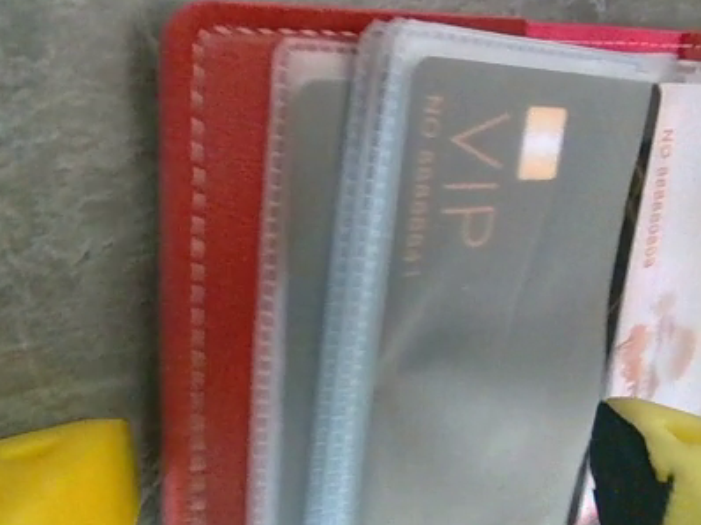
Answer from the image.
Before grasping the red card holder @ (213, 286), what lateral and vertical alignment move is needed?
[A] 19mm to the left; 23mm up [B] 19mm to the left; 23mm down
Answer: A
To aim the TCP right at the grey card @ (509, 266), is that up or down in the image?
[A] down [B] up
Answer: B
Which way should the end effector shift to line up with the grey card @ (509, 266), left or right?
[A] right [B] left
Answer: A
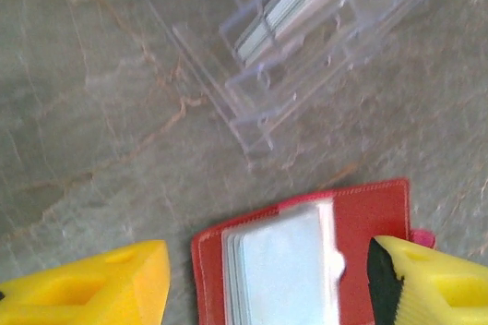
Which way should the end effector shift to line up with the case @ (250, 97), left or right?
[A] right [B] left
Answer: B
